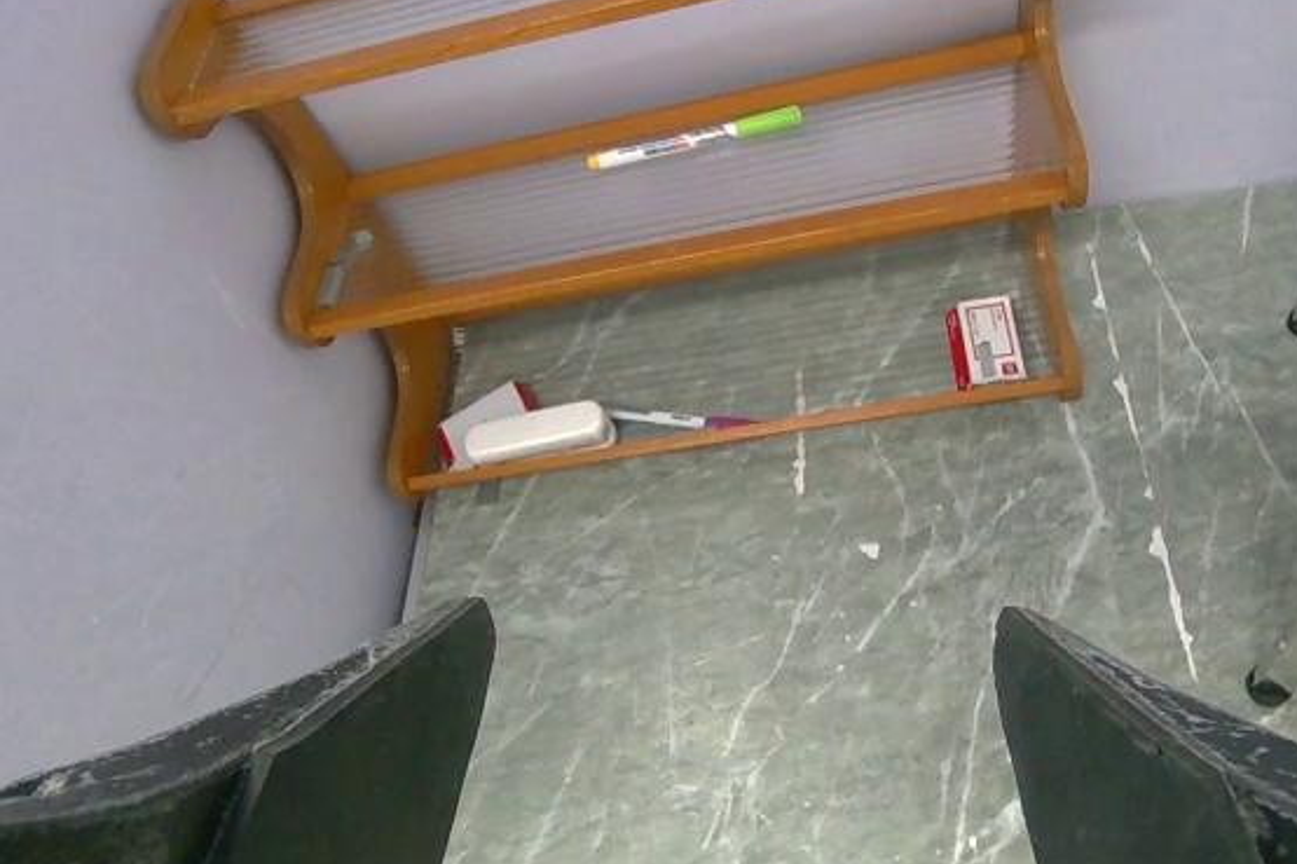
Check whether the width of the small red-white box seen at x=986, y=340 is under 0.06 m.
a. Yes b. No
a

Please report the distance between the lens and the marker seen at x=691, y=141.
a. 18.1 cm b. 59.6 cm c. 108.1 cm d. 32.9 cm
b

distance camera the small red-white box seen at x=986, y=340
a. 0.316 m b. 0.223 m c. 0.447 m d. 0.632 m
d

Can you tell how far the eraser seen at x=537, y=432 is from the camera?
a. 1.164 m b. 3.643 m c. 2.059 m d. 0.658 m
d

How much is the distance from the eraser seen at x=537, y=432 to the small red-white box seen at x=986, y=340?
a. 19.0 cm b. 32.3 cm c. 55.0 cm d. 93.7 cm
b

